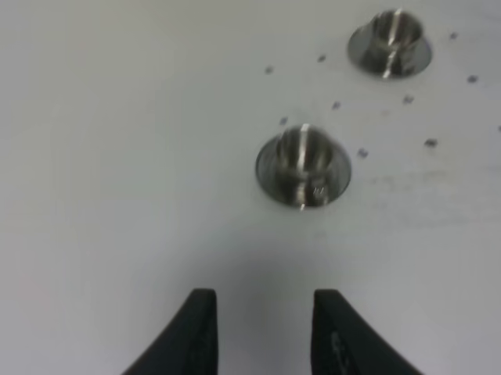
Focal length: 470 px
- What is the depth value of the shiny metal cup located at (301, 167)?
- about 47.7cm
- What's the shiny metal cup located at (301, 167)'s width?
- about 8.5cm
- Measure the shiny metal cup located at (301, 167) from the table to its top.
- about 4.0cm
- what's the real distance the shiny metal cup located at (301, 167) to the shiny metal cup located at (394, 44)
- about 20.3cm
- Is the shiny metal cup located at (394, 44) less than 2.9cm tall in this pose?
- no
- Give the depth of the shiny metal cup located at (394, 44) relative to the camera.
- about 55.8cm
